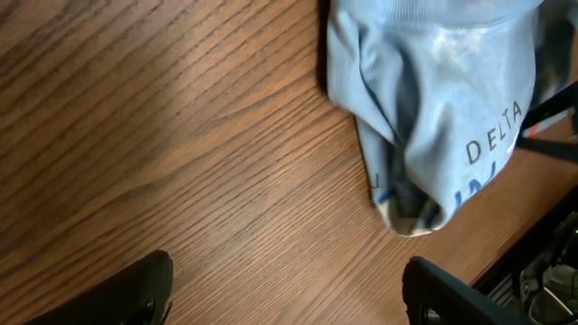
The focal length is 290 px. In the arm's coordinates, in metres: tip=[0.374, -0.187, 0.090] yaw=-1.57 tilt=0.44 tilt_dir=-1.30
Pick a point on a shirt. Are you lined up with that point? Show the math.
Shirt: at (433, 108)
Going straight down, the gripper lands at: (221, 167)
Gap right in the picture ≈ 0.138 m
Gap up in the picture ≈ 0.034 m
Picture right, in the arm's axes = (cos(yaw), sin(yaw)) = (cos(-1.57), sin(-1.57)) = (0.001, -1.000)
Picture up, in the arm's axes = (-sin(yaw), cos(yaw)) = (1.000, 0.001)
Move = gap right · picture right + gap up · picture up = 0.138 · (0.001, -1.000) + 0.034 · (1.000, 0.001) = (0.034, -0.138) m
Target = tip + move = (0.374, -0.187) + (0.034, -0.138) = (0.408, -0.325) m
Length of the move = √(0.034² + (-0.138)²) = 0.142 m
Lined up (within 0.02 m)? 0.142 ≥ 0.02, so no
